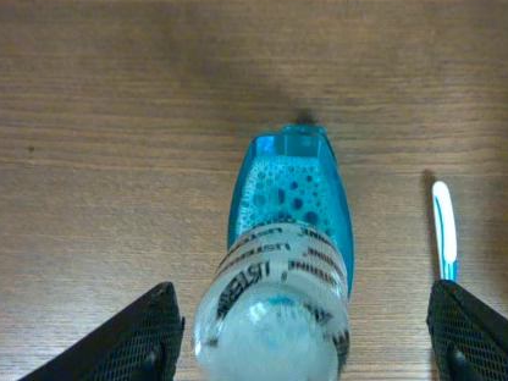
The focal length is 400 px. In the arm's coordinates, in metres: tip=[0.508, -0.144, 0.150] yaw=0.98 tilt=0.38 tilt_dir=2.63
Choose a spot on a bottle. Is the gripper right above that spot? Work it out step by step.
Bottle: pixel (271, 327)
Spot straight below the gripper: (304, 302)
Gap right in the image ≈ -0.006 m
Gap up in the image ≈ 0.001 m
Image right, in the arm's axes = (cos(yaw), sin(yaw)) = (cos(0.98), sin(0.98)) = (0.557, 0.830)
Image up, in the arm's axes = (-sin(yaw), cos(yaw)) = (-0.830, 0.557)
Move = gap right × image right + gap up × image up = -0.006 × (0.557, 0.830) + 0.001 × (-0.830, 0.557) = (-0.004, -0.004) m
New position = tip + move = (0.508, -0.144) + (-0.004, -0.004) = (0.504, -0.148) m
Length of the move = √((-0.004)² + (-0.004)²) = 0.006 m
Lined up (within 0.02 m)? 0.006 < 0.02, so yes
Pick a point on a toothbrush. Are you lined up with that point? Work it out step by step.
Toothbrush: pixel (442, 198)
Spot straight below the gripper: (304, 302)
Gap right in the image ≈ 0.079 m
Gap up in the image ≈ 0.001 m
Image right, in the arm's axes = (cos(yaw), sin(yaw)) = (cos(0.98), sin(0.98)) = (0.557, 0.830)
Image up, in the arm's axes = (-sin(yaw), cos(yaw)) = (-0.830, 0.557)
Move = gap right × image right + gap up × image up = 0.079 × (0.557, 0.830) + 0.001 × (-0.830, 0.557) = (0.043, 0.066) m
New position = tip + move = (0.508, -0.144) + (0.043, 0.066) = (0.551, -0.078) m
Length of the move = √(0.043² + 0.066²) = 0.079 m
Lined up (within 0.02 m)? 0.079 ≥ 0.02, so no
